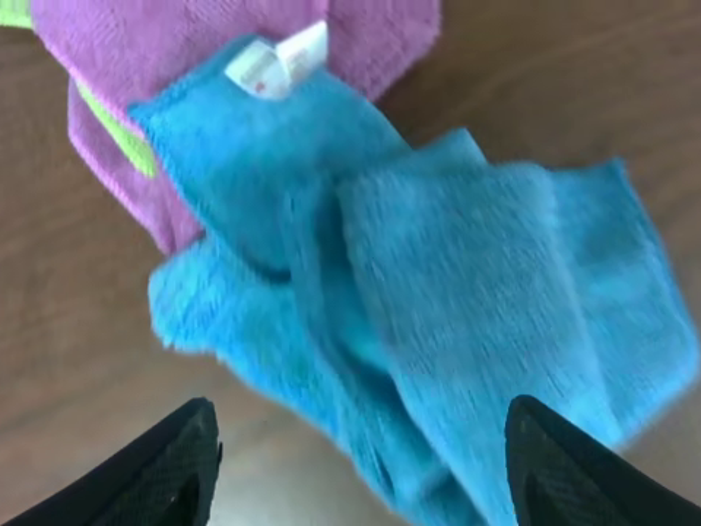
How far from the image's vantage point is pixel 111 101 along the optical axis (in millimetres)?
168

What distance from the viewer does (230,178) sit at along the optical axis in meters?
0.153

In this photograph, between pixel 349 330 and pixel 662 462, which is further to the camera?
pixel 662 462

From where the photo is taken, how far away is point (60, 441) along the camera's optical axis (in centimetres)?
18.8

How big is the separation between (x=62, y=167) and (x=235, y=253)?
9.9cm

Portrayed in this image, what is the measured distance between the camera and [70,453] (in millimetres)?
188

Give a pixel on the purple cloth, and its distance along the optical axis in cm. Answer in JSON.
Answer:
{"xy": [186, 44], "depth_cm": 15.9}

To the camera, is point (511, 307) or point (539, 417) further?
point (511, 307)

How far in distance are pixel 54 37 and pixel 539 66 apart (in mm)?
189

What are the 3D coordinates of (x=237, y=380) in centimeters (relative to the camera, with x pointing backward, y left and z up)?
(-19.1, 4.5, -4.7)

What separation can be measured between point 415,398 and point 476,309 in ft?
0.115

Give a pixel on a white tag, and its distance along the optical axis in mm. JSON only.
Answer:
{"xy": [276, 62], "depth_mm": 140}

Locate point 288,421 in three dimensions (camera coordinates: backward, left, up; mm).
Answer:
(-190, 25, -63)

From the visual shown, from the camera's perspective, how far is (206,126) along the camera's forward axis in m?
0.149

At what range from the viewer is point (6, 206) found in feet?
0.635

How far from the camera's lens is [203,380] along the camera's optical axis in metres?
0.191

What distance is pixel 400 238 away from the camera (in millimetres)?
156

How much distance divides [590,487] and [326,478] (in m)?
0.145

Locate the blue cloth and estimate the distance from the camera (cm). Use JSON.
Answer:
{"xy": [478, 278], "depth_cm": 15.7}
